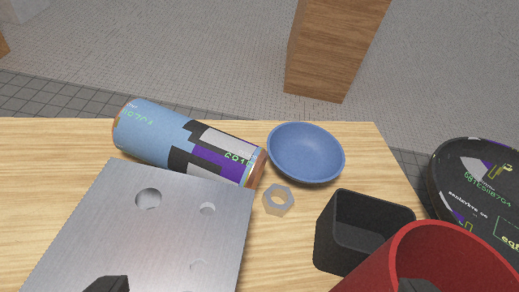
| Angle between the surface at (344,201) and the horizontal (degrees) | 90 |
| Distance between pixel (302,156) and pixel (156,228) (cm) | 17.5 |
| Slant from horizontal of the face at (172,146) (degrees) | 45 |
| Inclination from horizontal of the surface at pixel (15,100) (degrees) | 0 |
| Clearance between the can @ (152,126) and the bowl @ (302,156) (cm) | 0.7 |
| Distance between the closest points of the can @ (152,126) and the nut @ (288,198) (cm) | 0.9 |
